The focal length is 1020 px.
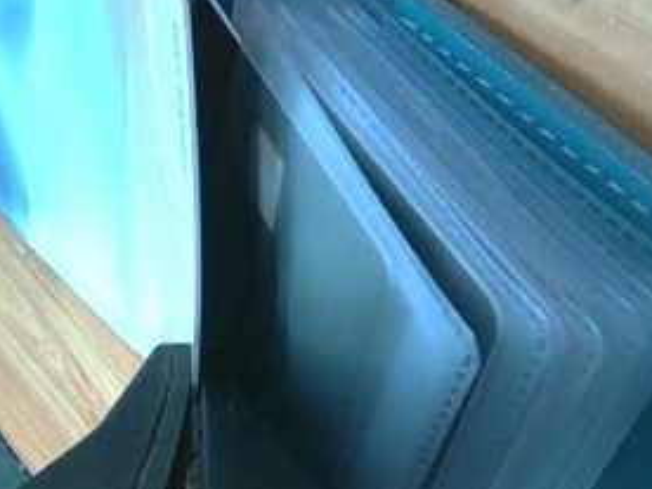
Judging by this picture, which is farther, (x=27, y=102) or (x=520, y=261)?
(x=27, y=102)

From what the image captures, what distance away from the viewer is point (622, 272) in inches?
3.79

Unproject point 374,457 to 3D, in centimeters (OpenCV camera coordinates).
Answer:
(0.5, 2.4, 11.4)

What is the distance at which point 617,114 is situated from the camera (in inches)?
3.98

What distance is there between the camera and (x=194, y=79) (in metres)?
0.13

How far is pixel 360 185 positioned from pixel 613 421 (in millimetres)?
34

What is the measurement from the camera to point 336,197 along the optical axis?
0.11 m

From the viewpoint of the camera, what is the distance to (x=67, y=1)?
161 millimetres

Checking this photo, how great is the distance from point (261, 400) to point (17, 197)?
0.320 feet

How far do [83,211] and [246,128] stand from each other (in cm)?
6.9

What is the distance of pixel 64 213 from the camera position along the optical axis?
19.0cm

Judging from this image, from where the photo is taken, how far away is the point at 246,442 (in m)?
0.10

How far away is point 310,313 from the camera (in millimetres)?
118

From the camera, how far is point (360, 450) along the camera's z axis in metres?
0.12

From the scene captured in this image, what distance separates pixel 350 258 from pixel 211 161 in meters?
0.03

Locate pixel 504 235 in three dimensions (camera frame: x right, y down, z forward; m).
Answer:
(0.017, -0.001, 0.099)

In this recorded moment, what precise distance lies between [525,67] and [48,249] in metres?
0.12

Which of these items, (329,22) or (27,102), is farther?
(27,102)

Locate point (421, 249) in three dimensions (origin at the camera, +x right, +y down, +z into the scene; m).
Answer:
(0.009, 0.000, 0.103)

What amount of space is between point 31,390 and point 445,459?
205mm
